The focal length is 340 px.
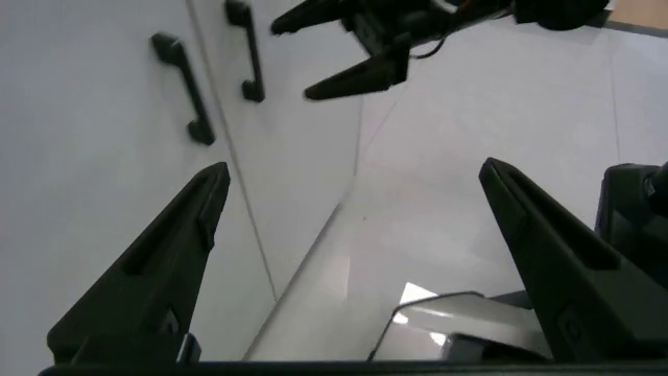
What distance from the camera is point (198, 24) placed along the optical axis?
0.298m

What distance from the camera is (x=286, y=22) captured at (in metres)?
0.330

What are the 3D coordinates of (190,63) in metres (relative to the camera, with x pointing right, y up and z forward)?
(-0.127, 0.117, 0.305)

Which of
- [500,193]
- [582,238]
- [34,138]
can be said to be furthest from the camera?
[34,138]

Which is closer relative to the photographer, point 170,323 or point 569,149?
point 170,323

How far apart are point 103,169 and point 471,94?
1.319 metres

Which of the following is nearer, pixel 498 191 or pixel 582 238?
pixel 582 238

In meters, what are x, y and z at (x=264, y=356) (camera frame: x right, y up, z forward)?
(-0.149, -0.361, 0.751)

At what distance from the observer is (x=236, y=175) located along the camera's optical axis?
0.424 m

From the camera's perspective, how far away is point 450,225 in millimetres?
962

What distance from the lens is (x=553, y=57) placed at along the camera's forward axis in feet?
4.845

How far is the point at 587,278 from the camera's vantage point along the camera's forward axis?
78 millimetres

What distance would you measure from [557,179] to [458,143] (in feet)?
1.046

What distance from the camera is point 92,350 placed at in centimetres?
6.4

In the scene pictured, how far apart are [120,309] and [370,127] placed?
118.4cm

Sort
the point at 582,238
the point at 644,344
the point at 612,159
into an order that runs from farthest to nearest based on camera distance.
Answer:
1. the point at 612,159
2. the point at 582,238
3. the point at 644,344

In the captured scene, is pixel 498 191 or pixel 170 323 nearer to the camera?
pixel 170 323

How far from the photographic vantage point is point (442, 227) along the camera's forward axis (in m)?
0.958

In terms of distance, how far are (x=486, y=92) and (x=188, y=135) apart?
127.9 cm

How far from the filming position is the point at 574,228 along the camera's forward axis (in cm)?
9.2

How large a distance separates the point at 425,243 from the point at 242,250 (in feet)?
1.895

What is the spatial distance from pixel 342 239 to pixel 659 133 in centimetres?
125.6

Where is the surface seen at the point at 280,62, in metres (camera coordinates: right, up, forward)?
(-0.065, 0.165, 0.429)
